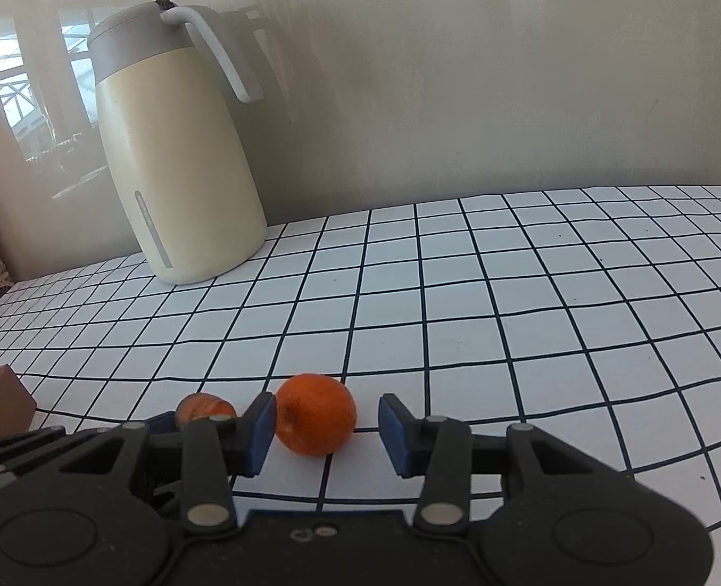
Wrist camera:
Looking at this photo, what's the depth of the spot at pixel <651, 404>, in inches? Approx. 6.2in.
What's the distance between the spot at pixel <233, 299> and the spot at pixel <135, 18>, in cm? Approx. 26.6cm.
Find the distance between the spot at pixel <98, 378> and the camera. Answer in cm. Approx. 26.0cm.
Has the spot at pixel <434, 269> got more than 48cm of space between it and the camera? No.
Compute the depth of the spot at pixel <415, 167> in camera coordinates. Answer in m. Approx. 0.415m.
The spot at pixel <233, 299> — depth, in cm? Approx. 31.9cm.
